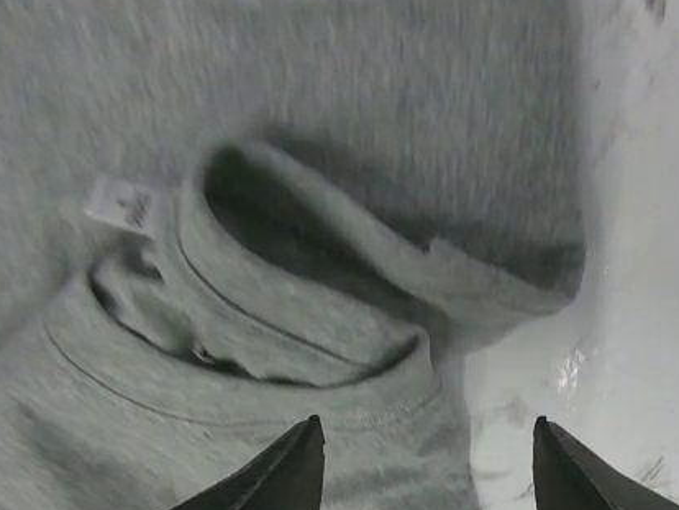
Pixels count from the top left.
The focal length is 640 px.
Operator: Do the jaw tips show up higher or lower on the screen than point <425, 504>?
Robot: In the camera image, the jaw tips appear higher than point <425, 504>.
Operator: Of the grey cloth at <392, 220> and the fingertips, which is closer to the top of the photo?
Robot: The grey cloth at <392, 220> is closer to the top edge than the fingertips.
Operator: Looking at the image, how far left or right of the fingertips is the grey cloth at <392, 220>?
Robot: My estimate is 0.010 m to the left.
